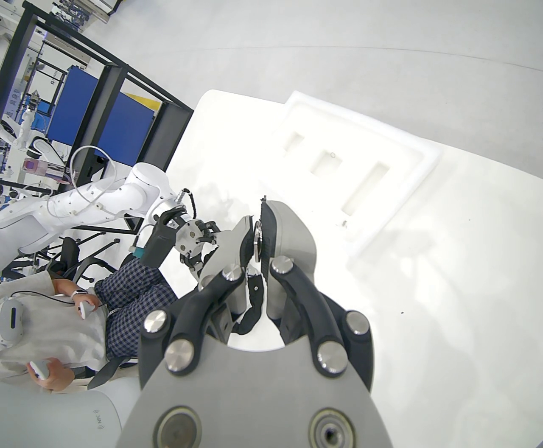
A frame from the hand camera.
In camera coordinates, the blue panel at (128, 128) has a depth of 184.7 centimeters.
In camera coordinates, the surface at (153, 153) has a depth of 123.1 centimeters.
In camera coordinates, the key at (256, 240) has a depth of 10.9 centimeters.
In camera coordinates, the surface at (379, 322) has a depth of 31.8 centimeters.
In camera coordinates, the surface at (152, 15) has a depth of 268.7 centimeters.
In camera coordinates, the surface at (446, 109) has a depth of 78.5 centimeters.
